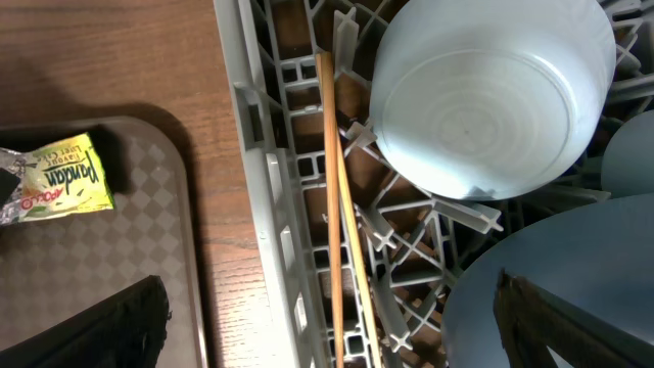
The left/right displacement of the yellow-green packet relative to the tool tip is 0.196 m to the left.
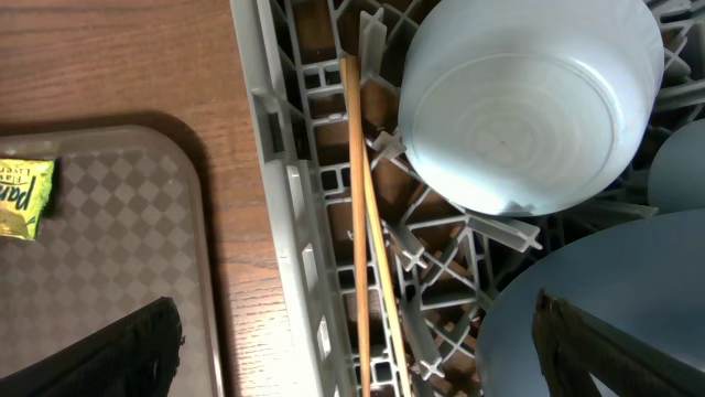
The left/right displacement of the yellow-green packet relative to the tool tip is 0.228 m to the left.
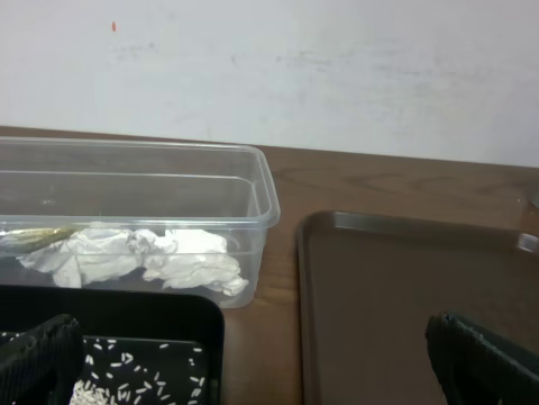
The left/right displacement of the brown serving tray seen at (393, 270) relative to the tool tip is 0.145 m to the right.
